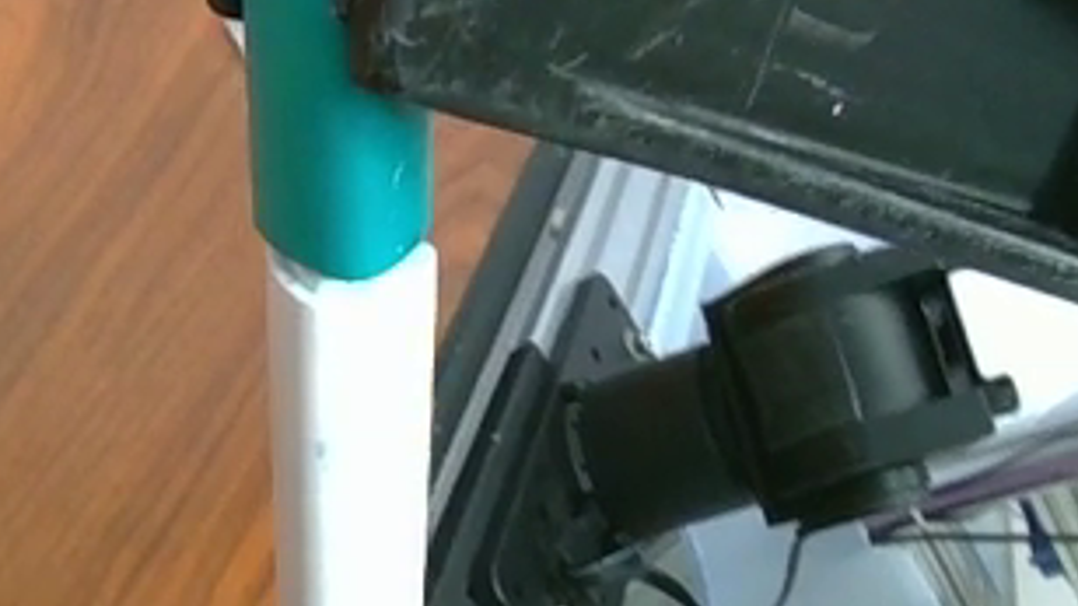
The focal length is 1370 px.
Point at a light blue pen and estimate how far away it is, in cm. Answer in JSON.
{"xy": [341, 155], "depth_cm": 8.9}
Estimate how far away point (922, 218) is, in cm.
10.2
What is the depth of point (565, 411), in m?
0.506
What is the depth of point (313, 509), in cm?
11.0
